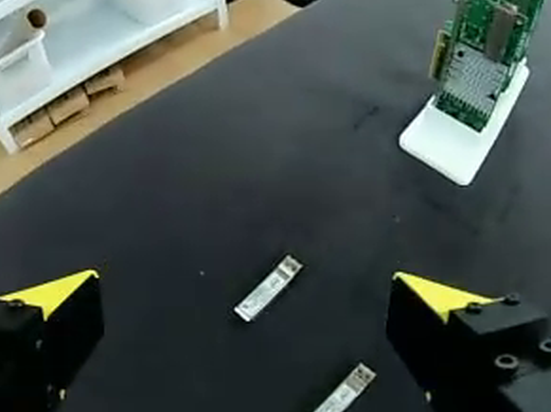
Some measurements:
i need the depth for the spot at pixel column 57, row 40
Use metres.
It's about 1.456 metres away.
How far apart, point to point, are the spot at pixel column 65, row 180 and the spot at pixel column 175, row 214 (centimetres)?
Around 12.1 centimetres, point to point.
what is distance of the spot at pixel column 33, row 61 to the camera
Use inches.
It's about 46.5 inches away.
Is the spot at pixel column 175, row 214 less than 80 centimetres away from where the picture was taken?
Yes
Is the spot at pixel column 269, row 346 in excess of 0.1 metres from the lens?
Yes
